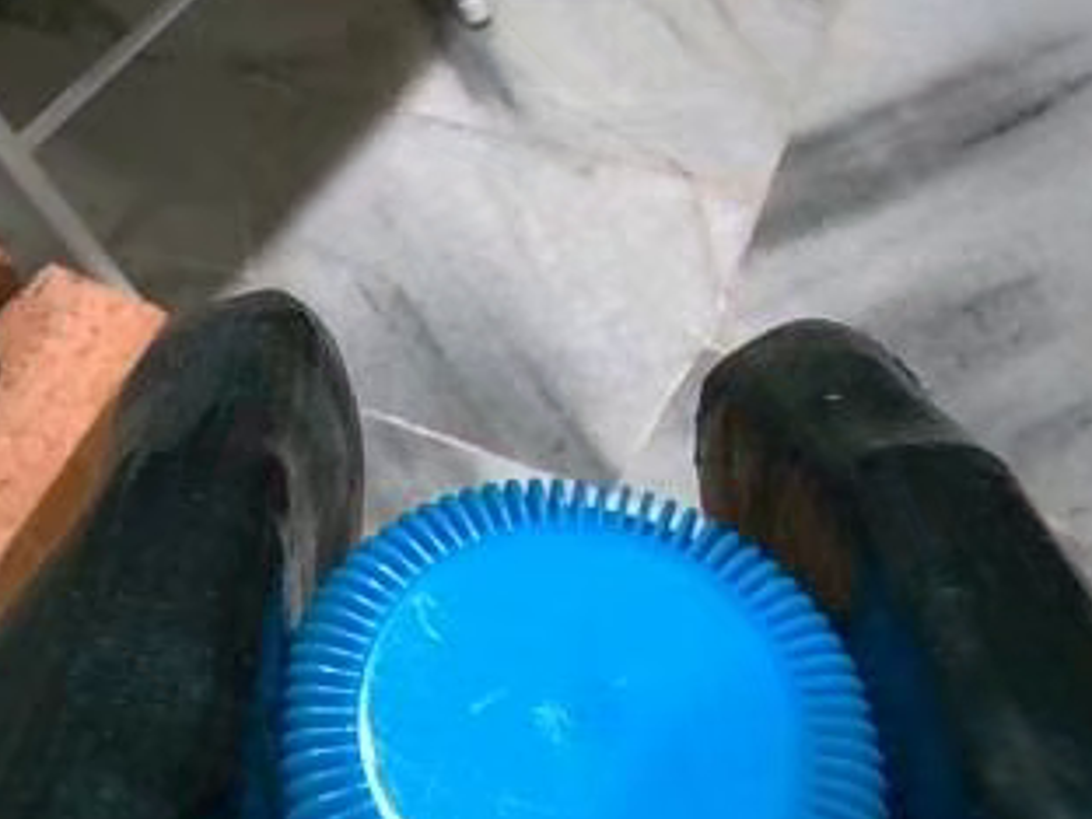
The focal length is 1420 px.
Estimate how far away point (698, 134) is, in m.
1.125
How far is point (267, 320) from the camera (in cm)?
9.0
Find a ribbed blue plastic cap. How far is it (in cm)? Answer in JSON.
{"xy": [586, 782], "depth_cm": 6.6}
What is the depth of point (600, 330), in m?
1.017
